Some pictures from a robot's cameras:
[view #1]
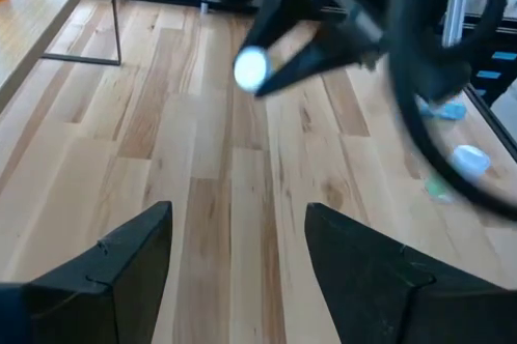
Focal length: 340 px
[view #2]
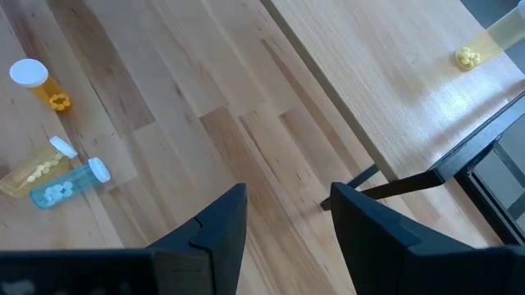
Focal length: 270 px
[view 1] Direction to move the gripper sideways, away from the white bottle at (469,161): left.
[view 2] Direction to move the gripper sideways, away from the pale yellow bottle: right.
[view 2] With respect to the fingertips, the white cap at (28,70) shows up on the left side of the frame.
